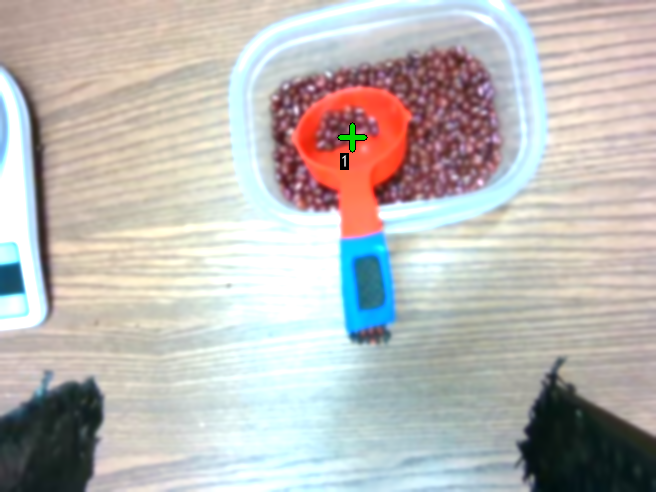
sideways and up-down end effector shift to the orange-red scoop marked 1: right by 1.8 cm, up by 1.7 cm
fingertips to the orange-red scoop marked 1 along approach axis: 20.7 cm
